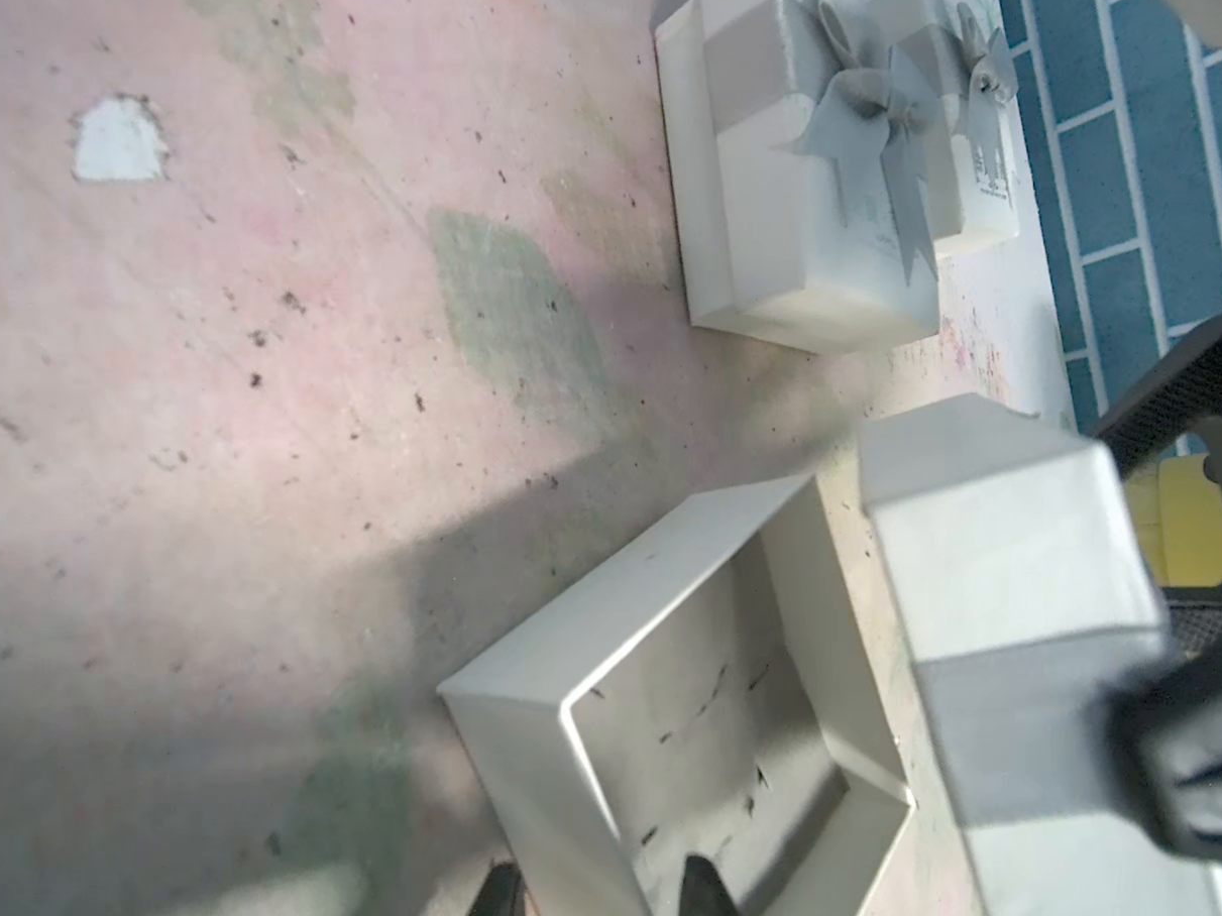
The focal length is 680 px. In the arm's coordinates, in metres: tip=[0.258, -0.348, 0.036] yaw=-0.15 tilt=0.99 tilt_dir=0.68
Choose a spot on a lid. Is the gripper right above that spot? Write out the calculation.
Lid: pixel (1016, 611)
Where the gripper would land: (600, 868)
Error right in the image ≈ 0.009 m
Error up in the image ≈ 0.032 m
Image right, in the arm's axes = (cos(yaw), sin(yaw)) = (cos(-0.15), sin(-0.15)) = (0.989, -0.149)
Image up, in the arm's axes = (-sin(yaw), cos(yaw)) = (0.149, 0.989)
Move = error right × image right + error up × image up = 0.009 × (0.989, -0.149) + 0.032 × (0.149, 0.989) = (0.014, 0.030) m
Goal = tip + move = (0.258, -0.348) + (0.014, 0.030) = (0.272, -0.318) m
Distance to move = √(0.014² + 0.030²) = 0.033 m
Lined up (within 0.02 m)? 0.033 ≥ 0.02, so no
